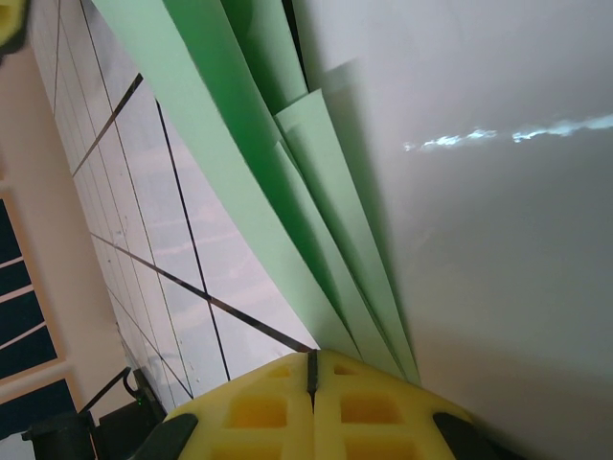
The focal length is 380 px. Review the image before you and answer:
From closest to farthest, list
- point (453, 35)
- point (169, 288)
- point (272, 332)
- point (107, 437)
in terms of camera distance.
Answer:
1. point (453, 35)
2. point (272, 332)
3. point (169, 288)
4. point (107, 437)

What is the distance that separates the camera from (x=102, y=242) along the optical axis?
0.515 m

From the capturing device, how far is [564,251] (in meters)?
0.044

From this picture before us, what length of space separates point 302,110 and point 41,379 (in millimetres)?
836

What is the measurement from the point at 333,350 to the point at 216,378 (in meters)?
0.129

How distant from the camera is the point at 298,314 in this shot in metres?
0.096

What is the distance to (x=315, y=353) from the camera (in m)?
0.087

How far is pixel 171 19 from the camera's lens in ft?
0.236

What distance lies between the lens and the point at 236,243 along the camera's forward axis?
0.415ft

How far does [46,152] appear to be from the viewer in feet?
2.156

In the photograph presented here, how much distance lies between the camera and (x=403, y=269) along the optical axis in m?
0.067

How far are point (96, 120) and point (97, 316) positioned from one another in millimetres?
556

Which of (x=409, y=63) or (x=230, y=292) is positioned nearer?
(x=409, y=63)

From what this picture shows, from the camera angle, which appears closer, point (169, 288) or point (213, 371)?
point (213, 371)

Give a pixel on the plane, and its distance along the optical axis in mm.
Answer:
(288, 192), 80 mm

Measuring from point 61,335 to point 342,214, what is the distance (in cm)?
80.0

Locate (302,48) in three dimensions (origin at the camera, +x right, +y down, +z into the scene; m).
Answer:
(-0.001, -0.036, 0.072)

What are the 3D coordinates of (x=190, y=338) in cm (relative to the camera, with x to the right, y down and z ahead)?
(-7.0, 6.3, 22.6)
